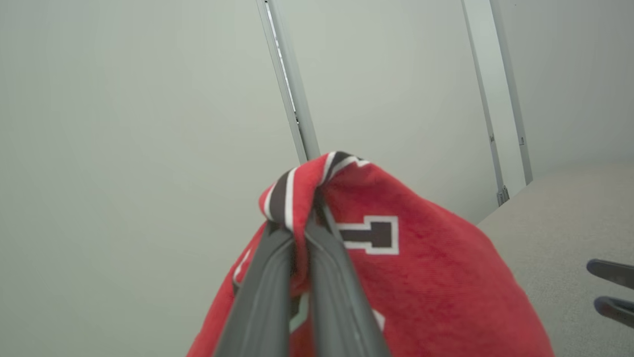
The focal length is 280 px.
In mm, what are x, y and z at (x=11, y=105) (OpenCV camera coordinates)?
(-527, -125, 433)

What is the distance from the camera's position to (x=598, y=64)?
93.1cm

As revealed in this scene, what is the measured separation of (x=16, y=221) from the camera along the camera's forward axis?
438mm

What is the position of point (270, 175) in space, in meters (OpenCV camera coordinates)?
(-0.122, -0.010, 0.722)

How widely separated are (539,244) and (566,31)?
0.861 metres

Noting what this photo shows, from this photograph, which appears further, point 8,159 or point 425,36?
point 425,36

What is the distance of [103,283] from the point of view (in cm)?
51.2

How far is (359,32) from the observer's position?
0.902 m

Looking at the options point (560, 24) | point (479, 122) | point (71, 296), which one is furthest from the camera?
point (479, 122)

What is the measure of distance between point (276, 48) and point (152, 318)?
703 millimetres

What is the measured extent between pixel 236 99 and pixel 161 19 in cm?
22.7

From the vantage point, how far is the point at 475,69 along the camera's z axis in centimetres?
134.2

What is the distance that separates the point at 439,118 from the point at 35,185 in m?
1.256

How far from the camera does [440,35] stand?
3.839ft

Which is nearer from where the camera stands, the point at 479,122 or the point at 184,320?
the point at 184,320

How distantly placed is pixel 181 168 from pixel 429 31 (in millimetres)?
1088

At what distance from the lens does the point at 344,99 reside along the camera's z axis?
86.4cm

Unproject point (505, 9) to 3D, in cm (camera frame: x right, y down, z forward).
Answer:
(73.6, -65.8, 106.4)

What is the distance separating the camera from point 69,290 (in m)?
0.481

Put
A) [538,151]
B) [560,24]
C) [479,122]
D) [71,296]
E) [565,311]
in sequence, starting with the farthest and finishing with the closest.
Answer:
[479,122], [538,151], [560,24], [71,296], [565,311]

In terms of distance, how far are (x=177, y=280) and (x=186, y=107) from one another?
379 mm

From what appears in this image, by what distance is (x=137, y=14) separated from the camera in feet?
1.791

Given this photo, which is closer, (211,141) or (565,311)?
(565,311)
